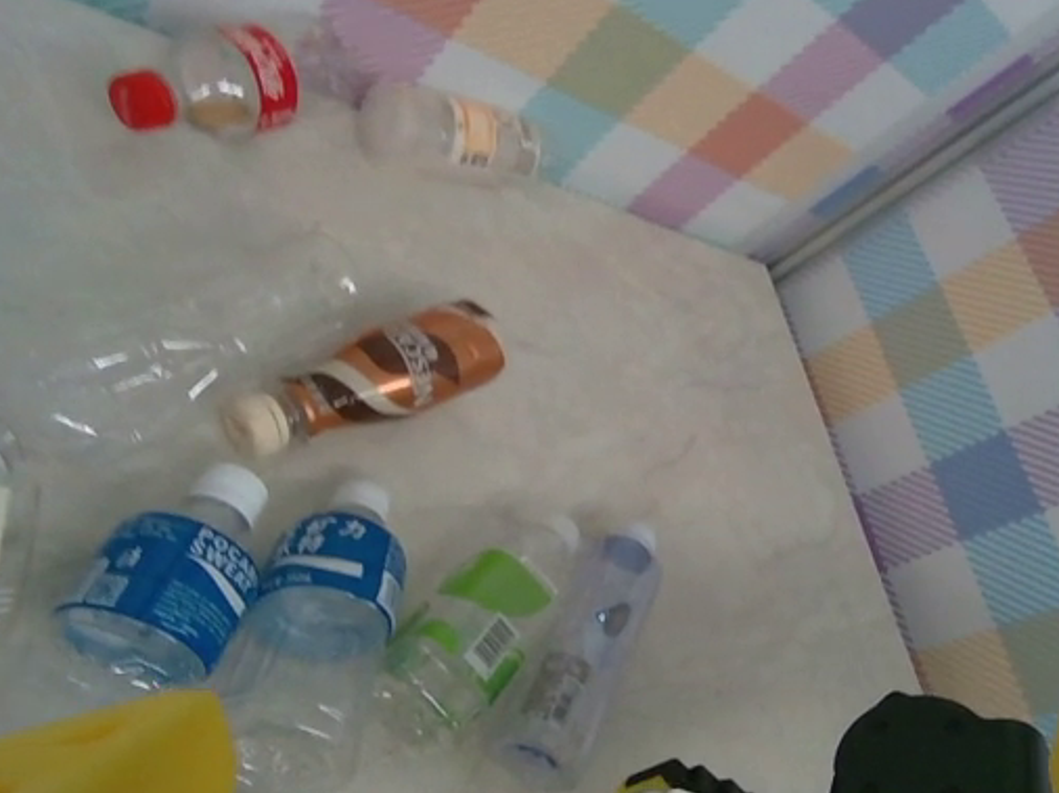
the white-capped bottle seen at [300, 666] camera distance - 332 millimeters
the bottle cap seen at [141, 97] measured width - 33 millimeters
